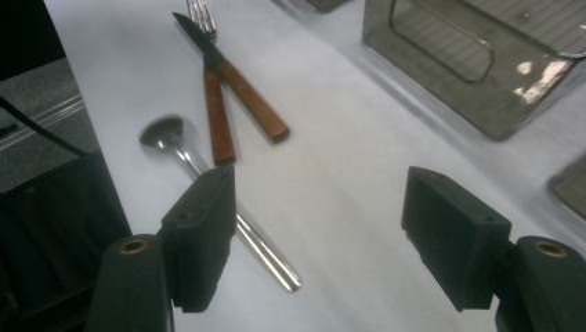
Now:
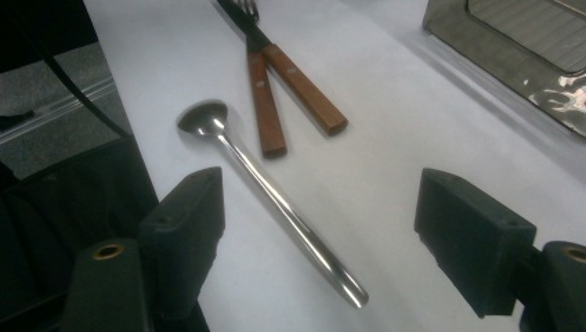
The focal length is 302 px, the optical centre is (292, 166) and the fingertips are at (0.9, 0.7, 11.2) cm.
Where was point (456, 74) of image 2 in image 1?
[389, 82]
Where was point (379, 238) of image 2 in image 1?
[313, 232]
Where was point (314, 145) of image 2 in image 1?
[260, 153]
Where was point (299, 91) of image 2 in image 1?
[248, 105]
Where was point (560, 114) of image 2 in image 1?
[473, 116]
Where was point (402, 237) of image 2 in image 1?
[334, 231]
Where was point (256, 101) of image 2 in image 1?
[210, 115]
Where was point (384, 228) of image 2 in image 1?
[318, 223]
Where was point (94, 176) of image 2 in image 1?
[70, 187]
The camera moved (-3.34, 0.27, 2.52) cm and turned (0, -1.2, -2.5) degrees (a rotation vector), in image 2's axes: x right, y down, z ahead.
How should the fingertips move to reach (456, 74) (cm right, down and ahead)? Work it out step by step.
Match in image 1: (389, 82)
Lens distortion: small
Corrected for the turn = (389, 82) rotated by (0, 1.2, 2.5) degrees = (400, 86)
Parallax in x = 400 - 456 = -56 px
Pixels from centre = 400 - 292 = 108 px
Depth = (focal length * move right - pixels from centre * move ahead) / parallax = (302 * (-3.34) - 108 * 2.52) / (-56) = (-1008.68 - 272.16) / (-56) = -1280.84 / (-56) = 22.9 cm
Right of the camera ≈ 12.6 cm
Down from the camera ≈ -7.1 cm
Offset = (right, down, depth) - fingertips = (12.6, -7.1, 22.9) - (0.9, 0.7, 11.2) = (11.7, -7.8, 11.7) cm
Is that point where the fingertips would close? no
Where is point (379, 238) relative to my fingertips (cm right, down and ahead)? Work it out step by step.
Match in image 1: (313, 232)
Lens distortion: small
Corrected for the turn = (313, 232) rotated by (0, 1.2, 2.5) degrees = (316, 233)
Parallax in x = 316 - 379 = -63 px
Pixels from centre = 316 - 292 = 24 px
Depth = (focal length * move right - pixels from centre * move ahead) / parallax = (302 * (-3.34) - 24 * 2.52) / (-63) = (-1008.68 - 60.48) / (-63) = -1069.16 / (-63) = 17.0 cm
Right of the camera = (x - centre x) * depth / focal length = (379 - 292) * 17.0 / 302 = 4.9 cm
Down from the camera = (y - centre y) * depth / focal length = (238 - 166) * 17.0 / 302 = 4.1 cm
Offset = (right, down, depth) - fingertips = (4.9, 4.1, 17.0) - (0.9, 0.7, 11.2) = (4.0, 3.4, 5.8) cm
Is that point where the fingertips would close? no
